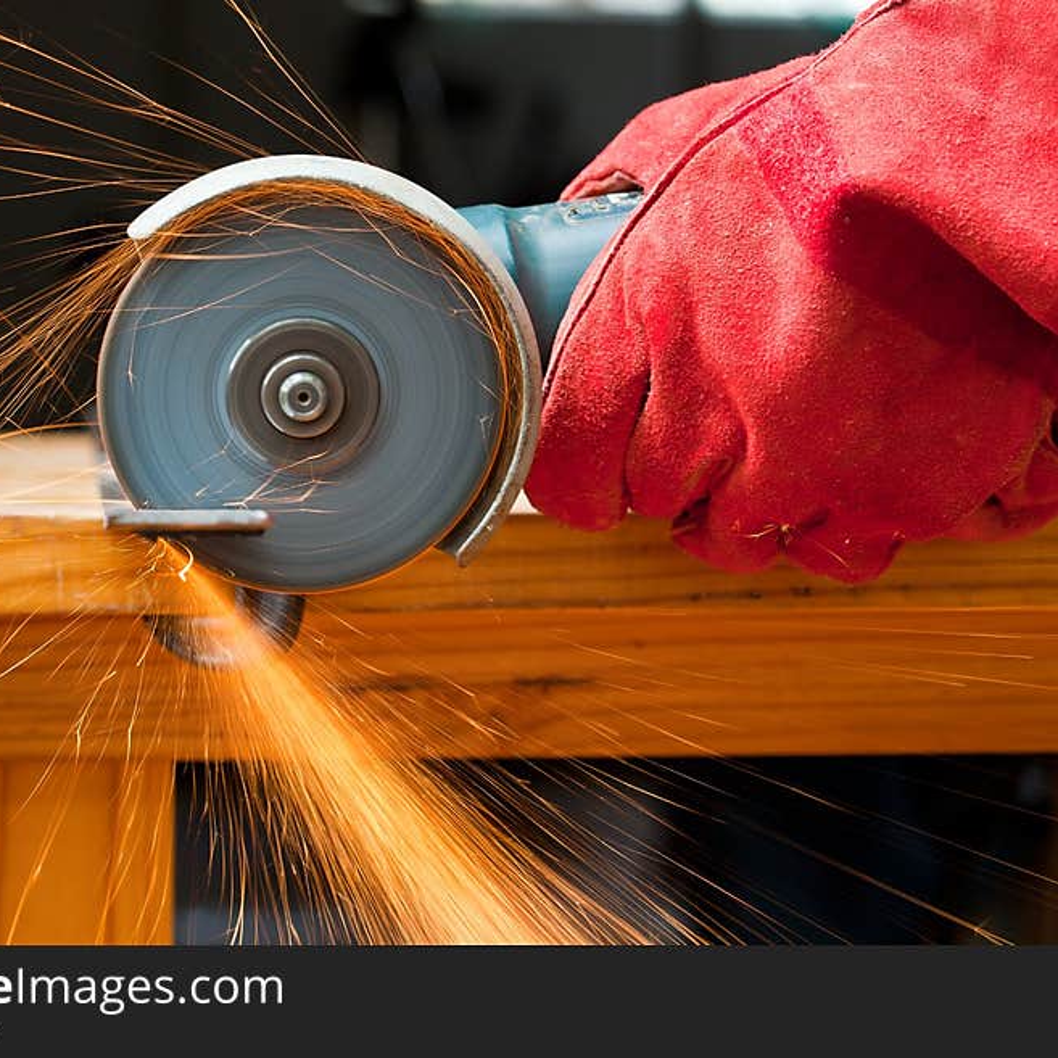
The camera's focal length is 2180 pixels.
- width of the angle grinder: 130 millimetres.
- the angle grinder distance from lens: 613 millimetres.
